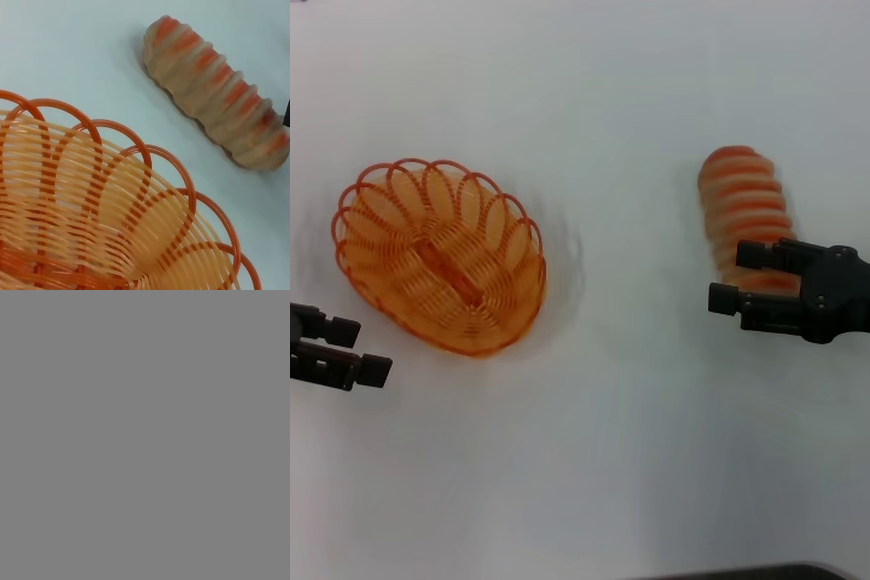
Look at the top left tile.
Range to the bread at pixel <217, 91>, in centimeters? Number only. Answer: 38.3
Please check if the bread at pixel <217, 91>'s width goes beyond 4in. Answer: No.
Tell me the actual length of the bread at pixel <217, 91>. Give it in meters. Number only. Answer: 0.135
